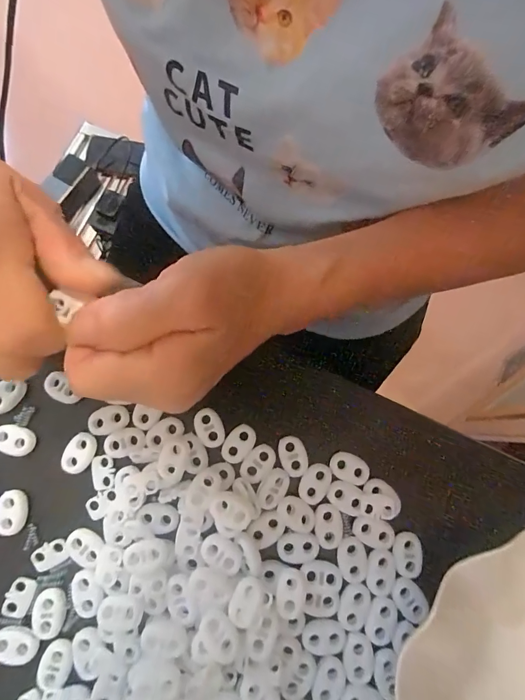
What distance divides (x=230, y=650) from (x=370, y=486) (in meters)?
0.105

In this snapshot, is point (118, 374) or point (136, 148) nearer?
point (118, 374)

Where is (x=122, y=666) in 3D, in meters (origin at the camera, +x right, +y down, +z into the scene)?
(-0.069, 0.157, 0.183)

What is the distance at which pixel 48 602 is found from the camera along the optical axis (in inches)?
7.51

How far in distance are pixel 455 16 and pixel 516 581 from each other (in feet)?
0.810

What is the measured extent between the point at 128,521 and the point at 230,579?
0.197ft

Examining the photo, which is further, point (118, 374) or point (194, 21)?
point (194, 21)

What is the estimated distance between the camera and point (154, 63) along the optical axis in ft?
0.668

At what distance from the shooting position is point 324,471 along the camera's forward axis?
0.679 ft

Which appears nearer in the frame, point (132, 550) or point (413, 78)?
point (413, 78)

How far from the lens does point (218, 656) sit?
17.4 cm

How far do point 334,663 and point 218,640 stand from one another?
0.205 ft

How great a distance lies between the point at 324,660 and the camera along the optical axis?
18.9 cm

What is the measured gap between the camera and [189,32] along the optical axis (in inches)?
7.00

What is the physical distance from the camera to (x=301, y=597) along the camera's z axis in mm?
187

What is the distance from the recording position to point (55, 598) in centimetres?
19.2

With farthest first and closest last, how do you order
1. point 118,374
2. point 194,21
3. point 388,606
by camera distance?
point 388,606 > point 194,21 > point 118,374

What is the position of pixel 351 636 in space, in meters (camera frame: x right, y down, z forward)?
(0.046, 0.148, 0.190)

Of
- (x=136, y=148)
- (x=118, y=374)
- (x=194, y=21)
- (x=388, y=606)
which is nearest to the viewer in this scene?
(x=118, y=374)

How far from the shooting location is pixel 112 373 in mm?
145

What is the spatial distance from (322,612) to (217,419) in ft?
0.373

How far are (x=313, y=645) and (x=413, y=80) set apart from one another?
26.7 centimetres

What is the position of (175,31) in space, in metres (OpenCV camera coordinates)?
(-0.042, -0.156, 0.180)
